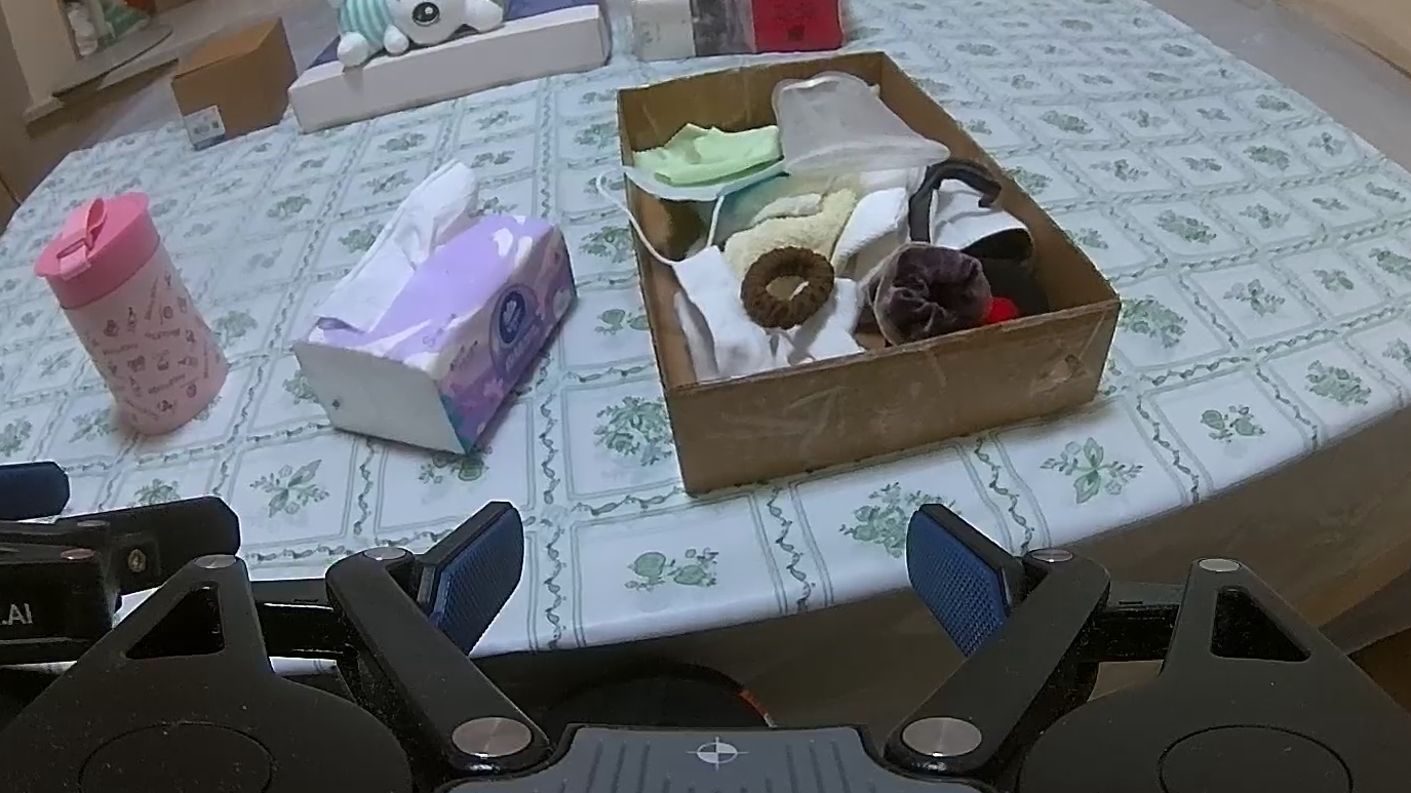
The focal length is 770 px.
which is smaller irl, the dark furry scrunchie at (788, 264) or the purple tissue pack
the dark furry scrunchie
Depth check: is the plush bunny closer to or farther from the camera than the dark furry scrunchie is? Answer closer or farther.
farther
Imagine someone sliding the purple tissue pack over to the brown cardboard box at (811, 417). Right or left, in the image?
right
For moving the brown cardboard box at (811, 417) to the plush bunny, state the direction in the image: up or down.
up
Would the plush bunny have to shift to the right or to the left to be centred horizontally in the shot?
right
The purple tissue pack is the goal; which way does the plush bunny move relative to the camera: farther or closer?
closer
